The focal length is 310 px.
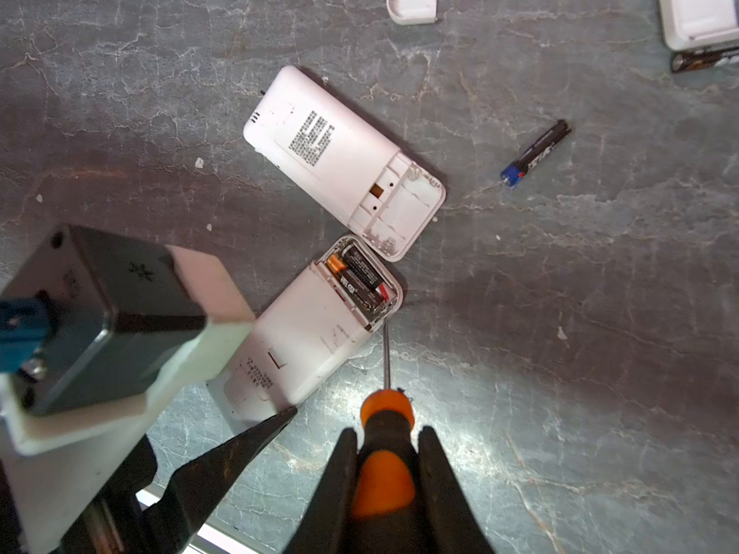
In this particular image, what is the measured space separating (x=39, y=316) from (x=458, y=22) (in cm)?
23.1

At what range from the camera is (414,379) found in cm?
19.3

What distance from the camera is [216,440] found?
222mm

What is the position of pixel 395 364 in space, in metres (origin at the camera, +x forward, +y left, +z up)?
(0.196, -0.016, -0.051)

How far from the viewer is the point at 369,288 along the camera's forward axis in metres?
0.186

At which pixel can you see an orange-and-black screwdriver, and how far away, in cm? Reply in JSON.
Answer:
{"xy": [383, 479], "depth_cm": 7.0}

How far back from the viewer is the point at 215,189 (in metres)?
0.222

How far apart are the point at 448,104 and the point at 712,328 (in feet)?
0.608

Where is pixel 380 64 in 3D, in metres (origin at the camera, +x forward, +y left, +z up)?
(0.197, -0.007, 0.128)

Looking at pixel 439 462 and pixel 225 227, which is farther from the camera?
pixel 225 227

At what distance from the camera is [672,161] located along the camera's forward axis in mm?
161

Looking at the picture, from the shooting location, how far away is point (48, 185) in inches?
10.00

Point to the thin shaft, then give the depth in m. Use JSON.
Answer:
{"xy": [385, 354], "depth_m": 0.196}

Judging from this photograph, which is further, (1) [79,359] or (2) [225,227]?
(2) [225,227]

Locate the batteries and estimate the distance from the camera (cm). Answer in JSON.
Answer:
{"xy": [361, 283], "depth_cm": 18.6}

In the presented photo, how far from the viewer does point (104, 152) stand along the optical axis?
24.3 centimetres

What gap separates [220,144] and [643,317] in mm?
282

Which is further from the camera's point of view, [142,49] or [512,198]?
[142,49]

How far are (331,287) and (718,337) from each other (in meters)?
0.210

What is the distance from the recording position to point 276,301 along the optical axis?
0.651ft
